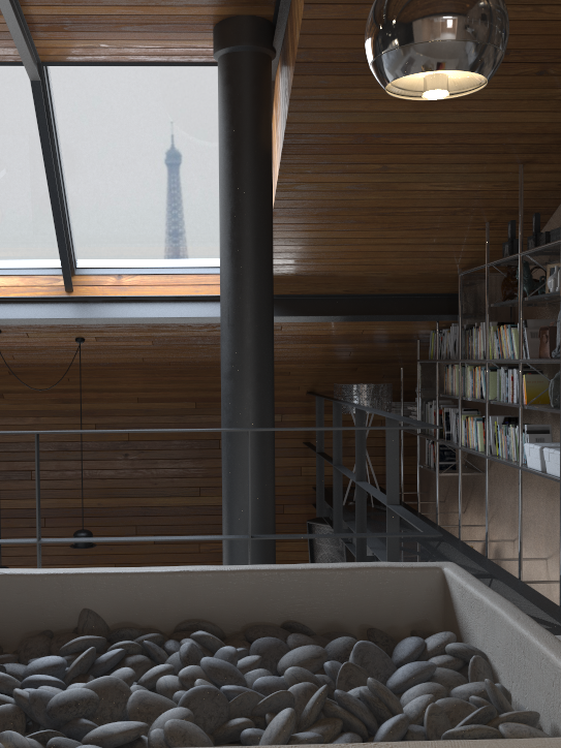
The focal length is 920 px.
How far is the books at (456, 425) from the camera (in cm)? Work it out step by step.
Endpoints: (455, 408), (455, 443)
Physical size ≈ 25.0 cm
Size in the image = 443 - 408 = 35 px
Distance from the camera = focal length · physical size / size in the image = 920 · 25.0 / 35 = 657.1 cm
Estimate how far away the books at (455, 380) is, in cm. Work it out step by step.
Endpoints: (455, 364), (455, 396)
Physical size ≈ 22.9 cm
Size in the image = 396 - 364 = 32 px
Distance from the camera = focal length · physical size / size in the image = 920 · 22.9 / 32 = 658.4 cm
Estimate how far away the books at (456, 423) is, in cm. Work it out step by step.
Endpoints: (455, 408), (455, 443)
Physical size ≈ 25.2 cm
Size in the image = 443 - 408 = 35 px
Distance from the camera = focal length · physical size / size in the image = 920 · 25.2 / 35 = 662.4 cm
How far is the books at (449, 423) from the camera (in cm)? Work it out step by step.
Endpoints: (451, 407), (449, 440)
Physical size ≈ 24.2 cm
Size in the image = √((451 - 449)² + (440 - 407)²) = 33 px
Distance from the camera = focal length · physical size / size in the image = 920 · 24.2 / 33 = 674.7 cm
